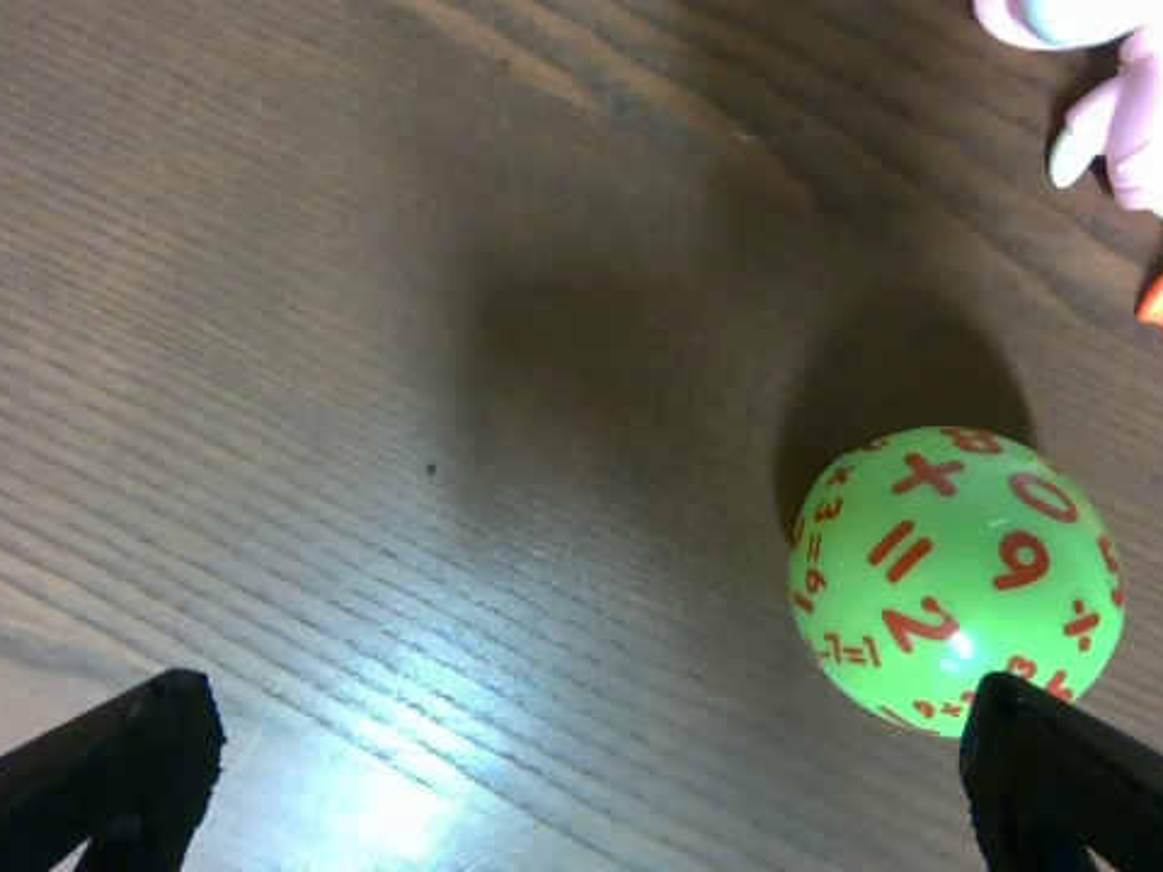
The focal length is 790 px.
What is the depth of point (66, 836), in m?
0.071
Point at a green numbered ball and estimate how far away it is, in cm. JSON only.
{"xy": [955, 584], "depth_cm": 14.4}
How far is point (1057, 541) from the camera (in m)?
0.144
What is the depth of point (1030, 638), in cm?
14.2
